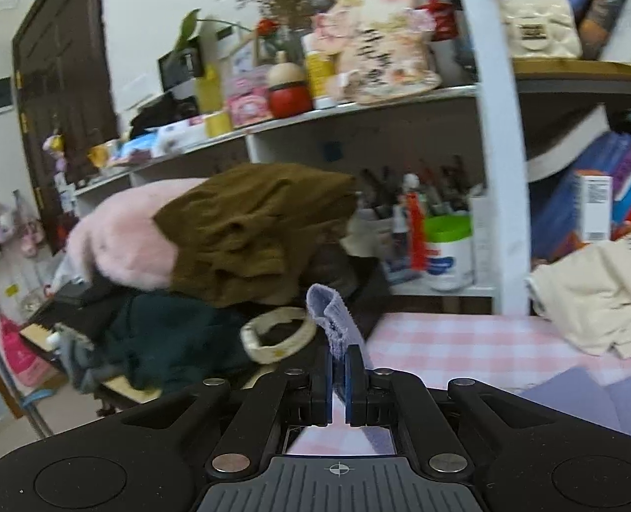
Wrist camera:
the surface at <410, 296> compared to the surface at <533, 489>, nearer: The surface at <533, 489>
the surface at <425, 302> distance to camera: 0.562 metres
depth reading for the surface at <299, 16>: 0.556 metres
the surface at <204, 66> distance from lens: 0.871 metres
